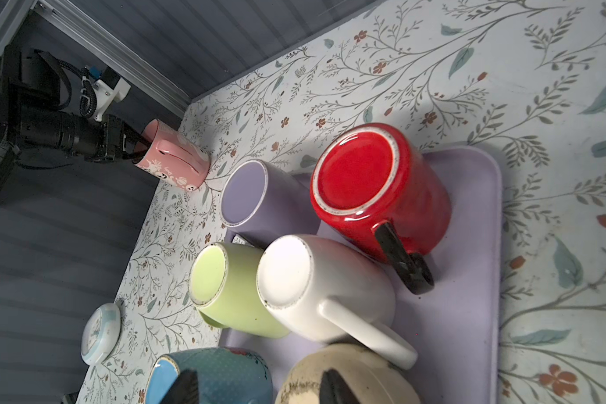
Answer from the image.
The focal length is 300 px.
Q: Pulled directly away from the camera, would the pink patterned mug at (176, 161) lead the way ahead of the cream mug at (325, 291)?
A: yes
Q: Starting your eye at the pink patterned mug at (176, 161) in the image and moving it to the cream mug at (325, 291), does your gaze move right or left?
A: right
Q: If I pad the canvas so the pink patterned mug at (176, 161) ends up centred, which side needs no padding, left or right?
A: right
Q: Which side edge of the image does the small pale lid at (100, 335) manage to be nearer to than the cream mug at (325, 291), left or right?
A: left
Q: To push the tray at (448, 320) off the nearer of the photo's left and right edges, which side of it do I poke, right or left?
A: left
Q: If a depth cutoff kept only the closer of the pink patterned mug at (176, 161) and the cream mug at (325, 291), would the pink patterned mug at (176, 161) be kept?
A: no
